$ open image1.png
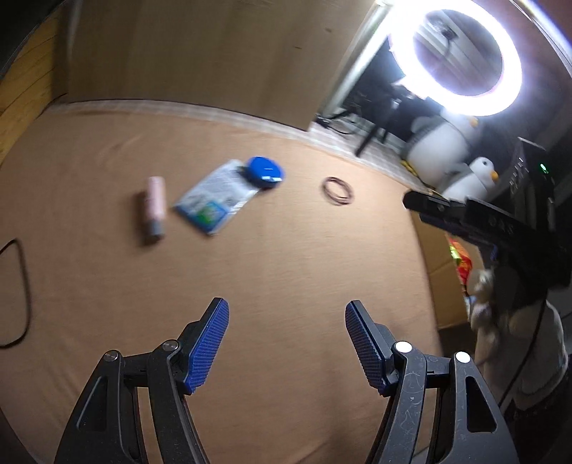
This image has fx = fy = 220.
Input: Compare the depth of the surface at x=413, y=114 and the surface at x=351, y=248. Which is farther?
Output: The surface at x=413, y=114
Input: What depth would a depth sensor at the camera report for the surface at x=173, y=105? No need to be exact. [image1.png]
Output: About 296mm
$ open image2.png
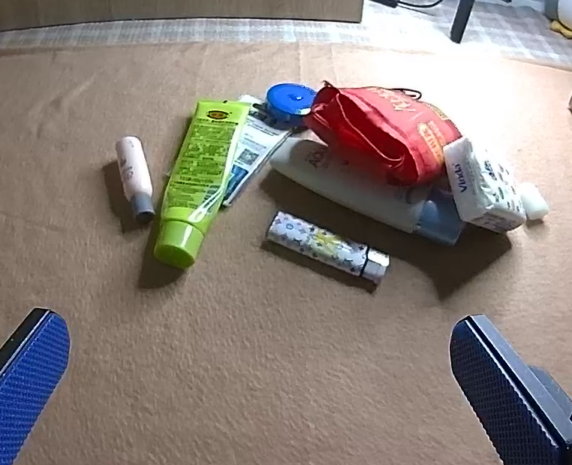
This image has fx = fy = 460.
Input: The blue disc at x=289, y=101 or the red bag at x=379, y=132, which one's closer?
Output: The red bag
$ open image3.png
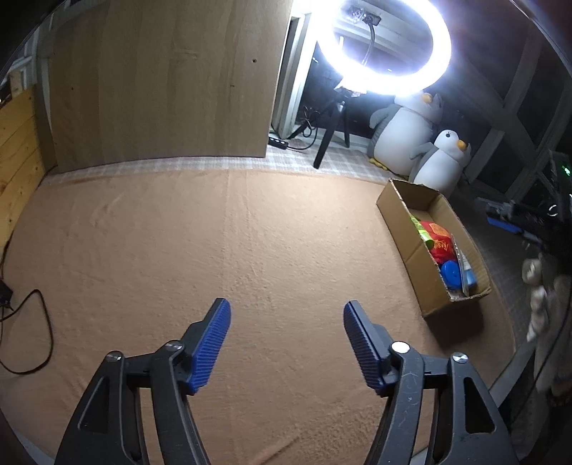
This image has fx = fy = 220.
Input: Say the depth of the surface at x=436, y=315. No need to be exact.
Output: About 286mm
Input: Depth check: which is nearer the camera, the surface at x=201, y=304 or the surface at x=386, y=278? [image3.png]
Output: The surface at x=201, y=304
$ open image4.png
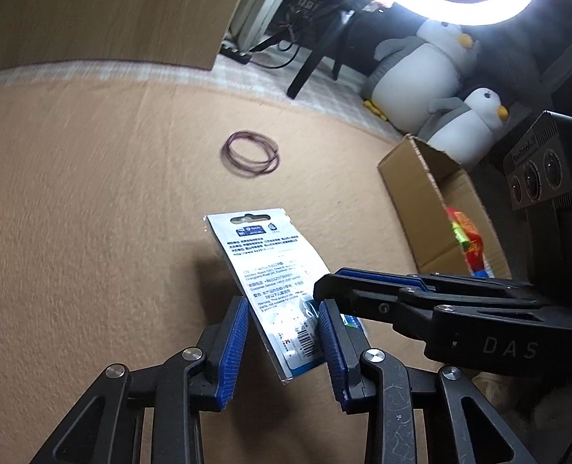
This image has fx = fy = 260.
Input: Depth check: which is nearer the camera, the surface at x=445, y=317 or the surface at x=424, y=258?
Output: The surface at x=445, y=317
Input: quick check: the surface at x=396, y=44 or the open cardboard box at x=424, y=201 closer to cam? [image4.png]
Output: The open cardboard box at x=424, y=201
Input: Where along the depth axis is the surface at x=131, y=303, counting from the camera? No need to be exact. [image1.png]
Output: About 156mm
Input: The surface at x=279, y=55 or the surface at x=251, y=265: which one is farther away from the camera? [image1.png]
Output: The surface at x=279, y=55
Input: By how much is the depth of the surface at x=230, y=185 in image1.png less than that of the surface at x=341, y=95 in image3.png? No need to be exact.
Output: 143mm
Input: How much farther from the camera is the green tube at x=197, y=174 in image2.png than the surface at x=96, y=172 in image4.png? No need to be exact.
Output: 166mm
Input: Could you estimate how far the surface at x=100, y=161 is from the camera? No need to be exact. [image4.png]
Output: About 159mm
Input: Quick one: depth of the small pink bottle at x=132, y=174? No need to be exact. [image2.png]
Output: About 314mm
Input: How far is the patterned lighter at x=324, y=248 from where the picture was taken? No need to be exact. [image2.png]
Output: About 299mm
